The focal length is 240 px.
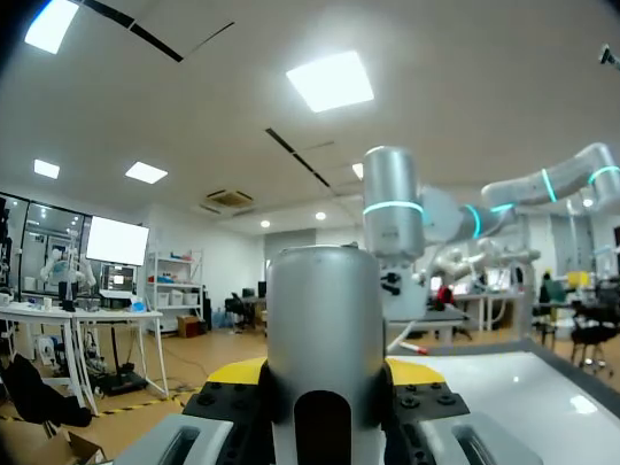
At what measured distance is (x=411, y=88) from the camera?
1789 mm

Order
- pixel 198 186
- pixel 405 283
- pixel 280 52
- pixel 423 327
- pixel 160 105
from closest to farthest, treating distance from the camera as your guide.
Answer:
pixel 405 283, pixel 423 327, pixel 280 52, pixel 160 105, pixel 198 186

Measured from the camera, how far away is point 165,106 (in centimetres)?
190.0

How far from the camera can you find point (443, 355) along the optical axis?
569 mm

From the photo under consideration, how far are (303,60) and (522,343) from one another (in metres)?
2.191

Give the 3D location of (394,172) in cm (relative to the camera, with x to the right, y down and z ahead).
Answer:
(13.3, -9.8, 36.6)

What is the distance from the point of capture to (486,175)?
2.993m

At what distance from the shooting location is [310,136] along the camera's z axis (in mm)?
2640

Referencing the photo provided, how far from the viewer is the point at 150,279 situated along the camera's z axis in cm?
376.0

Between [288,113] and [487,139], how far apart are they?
231.1 centimetres

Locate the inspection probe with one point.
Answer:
(325, 340)

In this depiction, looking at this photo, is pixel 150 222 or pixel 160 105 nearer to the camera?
pixel 160 105

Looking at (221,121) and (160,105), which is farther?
(221,121)

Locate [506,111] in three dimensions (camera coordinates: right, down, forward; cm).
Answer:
(196.9, -133.6, 166.4)

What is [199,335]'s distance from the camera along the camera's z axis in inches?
154.57

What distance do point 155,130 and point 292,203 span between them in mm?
2915

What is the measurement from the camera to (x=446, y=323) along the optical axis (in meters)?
1.301

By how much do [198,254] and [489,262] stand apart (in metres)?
5.110
